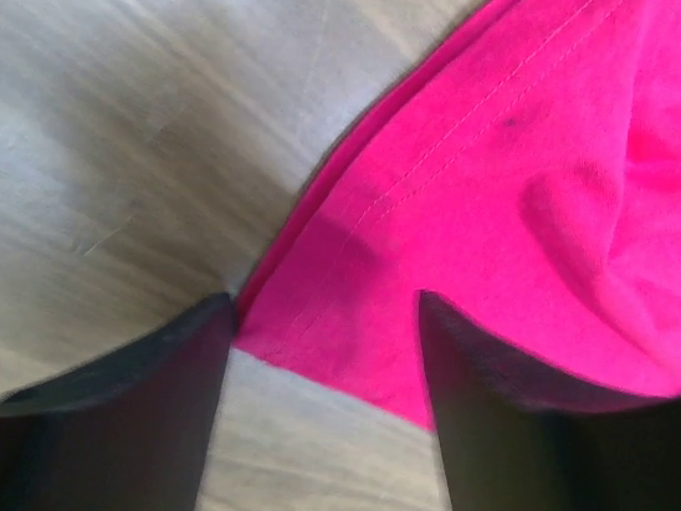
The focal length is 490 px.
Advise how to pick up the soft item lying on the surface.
Pinch a fold or the stitched edge gently between the fingers and lift slowly so it doesn't slip or snag.
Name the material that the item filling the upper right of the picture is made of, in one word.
Fabric
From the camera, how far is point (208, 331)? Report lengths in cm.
12.1 centimeters
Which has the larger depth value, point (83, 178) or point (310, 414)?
Point (310, 414)
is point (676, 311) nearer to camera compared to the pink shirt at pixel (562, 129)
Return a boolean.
False
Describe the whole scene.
A bright pink piece of cloth, possibly a garment, lies on a brownish-grey surface with a wood-grain look. It has a double line of stitching near one edge and some folds on the right. Two dark, blurry gripper fingers reach in from the bottom of the view.
